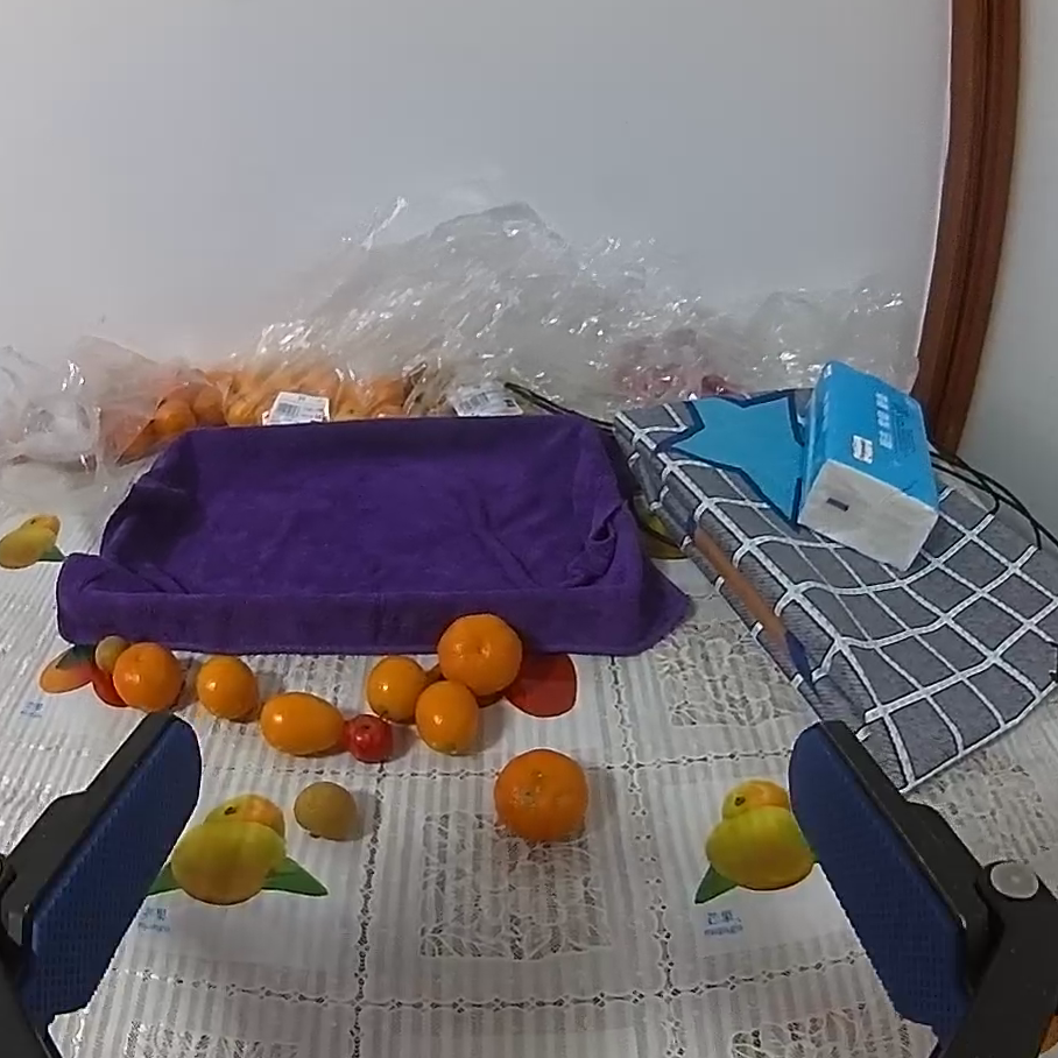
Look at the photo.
Input: Does the width of the lone orange near (540, 792) fall short of 20 mm? (Y/N)
Output: N
Input: Which side is the lone orange near (540, 792) on compared to the purple tray near (353, 520) in the image, right or left?
Output: Right
Input: which direction in depth does the purple tray near (353, 520) travel to get to the lone orange near (540, 792): farther from the camera or closer to it?
Output: Closer
